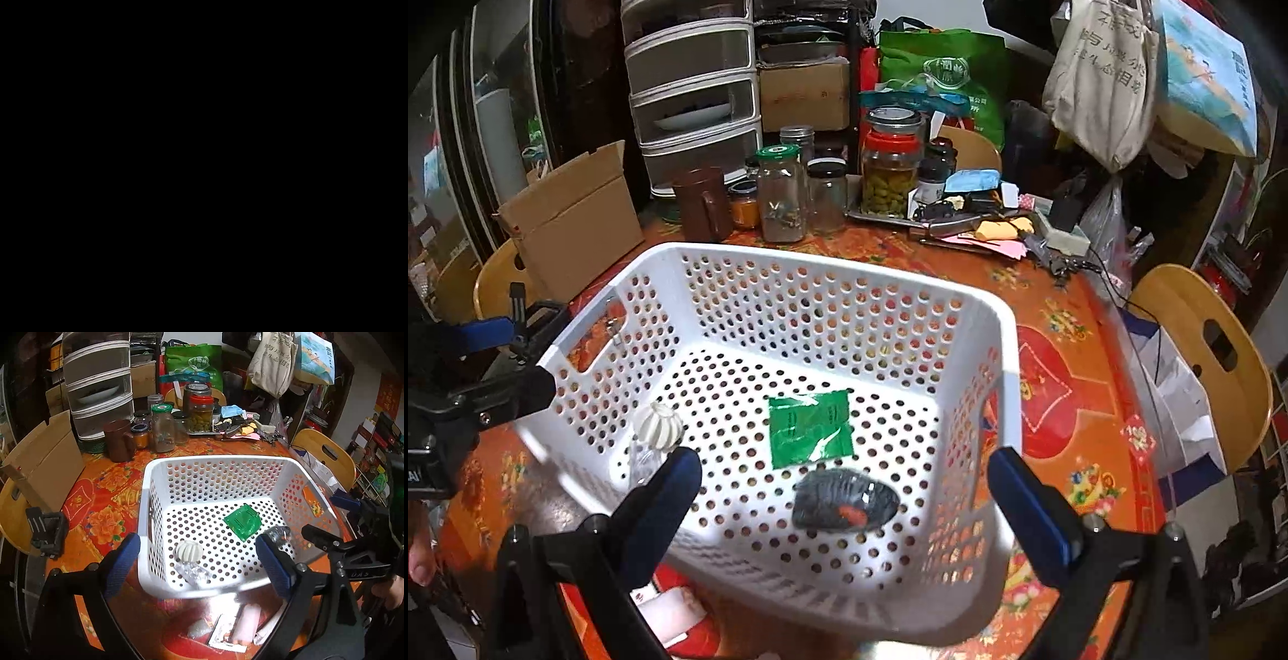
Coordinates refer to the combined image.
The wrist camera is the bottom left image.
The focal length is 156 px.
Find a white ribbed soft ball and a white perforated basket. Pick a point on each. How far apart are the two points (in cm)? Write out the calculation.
White ribbed soft ball: pixel (189, 550), depth ≈ 23.7 cm
White perforated basket: pixel (161, 466), depth ≈ 25.5 cm
Offset in the image plane ≈ 14.7 cm
Depth offset = 25.5 - 23.7 = 1.8 cm
Distance = sqrt(offset in the image plane^2 + depth offset^2) = sqrt(14.7^2 + 1.8^2) = 14.8 cm
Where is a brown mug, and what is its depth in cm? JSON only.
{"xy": [119, 441], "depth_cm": 38.4}
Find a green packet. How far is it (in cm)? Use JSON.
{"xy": [243, 520], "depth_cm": 30.3}
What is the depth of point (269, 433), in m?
0.645
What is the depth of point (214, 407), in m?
0.571
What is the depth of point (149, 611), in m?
0.192
